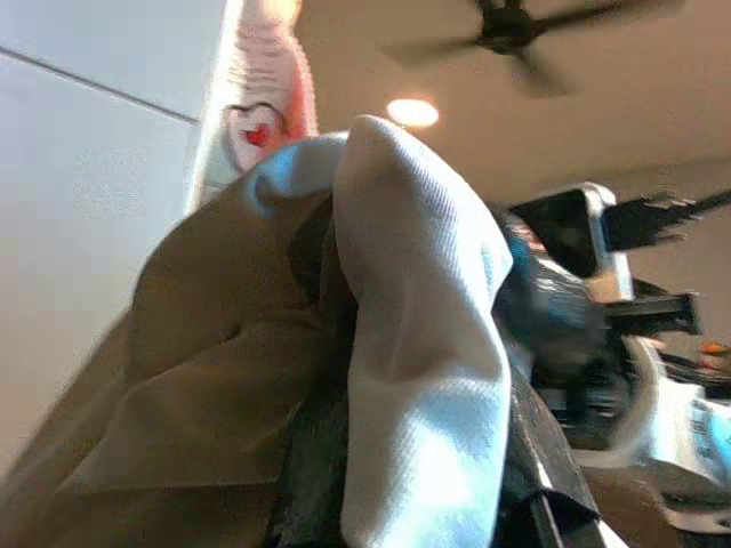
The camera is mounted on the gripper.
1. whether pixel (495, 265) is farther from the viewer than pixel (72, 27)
No
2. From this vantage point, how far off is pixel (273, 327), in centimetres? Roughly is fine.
9
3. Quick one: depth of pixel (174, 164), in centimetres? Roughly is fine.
32
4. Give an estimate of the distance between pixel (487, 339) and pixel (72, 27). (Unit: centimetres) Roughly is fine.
33
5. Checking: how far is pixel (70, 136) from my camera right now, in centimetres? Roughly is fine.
28
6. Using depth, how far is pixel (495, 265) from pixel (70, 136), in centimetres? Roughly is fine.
30
